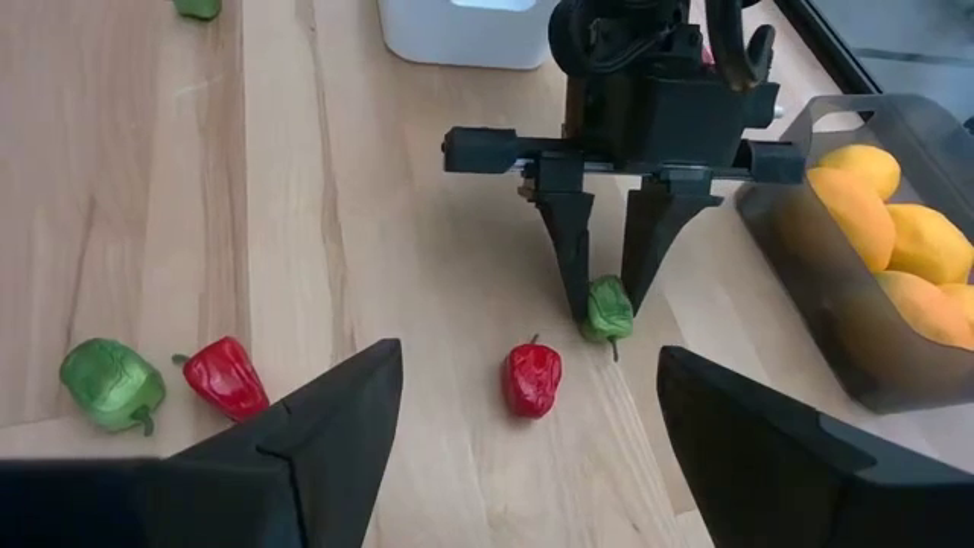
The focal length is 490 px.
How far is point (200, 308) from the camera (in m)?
0.235
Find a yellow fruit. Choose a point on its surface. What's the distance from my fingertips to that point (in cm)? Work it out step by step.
Where the fingertips would meet: pixel (536, 361), depth ≈ 10.9 cm
Yellow fruit: pixel (863, 160), depth ≈ 34.3 cm
Ahead = object depth - fingertip depth = 34.3 - 10.9 = 23.4 cm
Right of the fingertips ≈ 25.3 cm
Down from the fingertips ≈ -10.1 cm
Distance = √(ahead² + right² + down²) = √(23.4² + 25.3² + (-10.1)²) = 35.9 cm
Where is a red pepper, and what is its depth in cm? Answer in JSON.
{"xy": [218, 370], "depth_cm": 20.2}
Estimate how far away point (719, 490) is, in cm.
8.3
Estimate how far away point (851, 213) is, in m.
0.304
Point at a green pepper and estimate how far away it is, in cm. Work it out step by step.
Position in the image: (113, 381)
Edge pixels: (72, 351), (152, 417)
Apparent span = √((152 - 72)² + (417 - 351)²) = 104 px
Real span ≈ 4.0 cm
Distance from the camera = focal length · real span / apparent span = 490 · 4.0 / 104 = 18.8 cm
